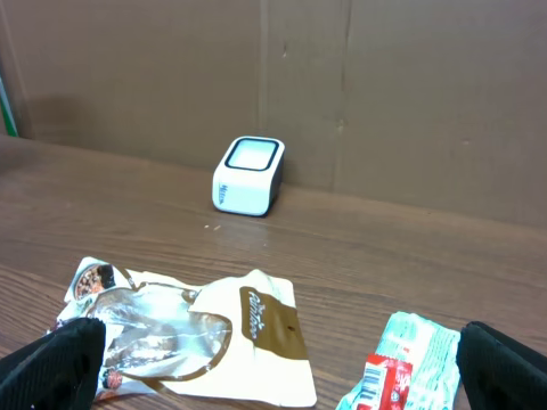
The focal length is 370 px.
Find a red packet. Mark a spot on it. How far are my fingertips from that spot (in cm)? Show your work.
Where the fingertips would meet: pixel (281, 339), depth ≈ 9.5 cm
Red packet: pixel (389, 371), depth ≈ 27.8 cm
Forward = object depth − fingertip depth = 27.8 − 9.5 = 18.3 cm
Right of the fingertips ≈ 8.1 cm
Down from the fingertips ≈ 9.3 cm
Distance = √(forward² + right² + down²) = √(18.3² + 8.1² + 9.3²) = 22.1 cm
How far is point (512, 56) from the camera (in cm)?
49.0
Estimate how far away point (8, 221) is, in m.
0.52
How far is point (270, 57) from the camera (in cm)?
61.7
